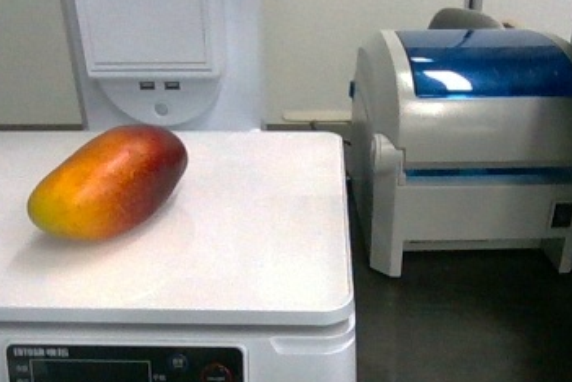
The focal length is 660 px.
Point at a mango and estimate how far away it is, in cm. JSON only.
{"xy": [106, 190], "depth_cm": 39.0}
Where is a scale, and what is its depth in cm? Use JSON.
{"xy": [56, 322], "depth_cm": 35.6}
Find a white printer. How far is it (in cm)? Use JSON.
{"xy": [473, 121], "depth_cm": 48.0}
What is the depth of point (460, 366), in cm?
44.8
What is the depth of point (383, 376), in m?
0.439
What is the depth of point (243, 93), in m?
0.656
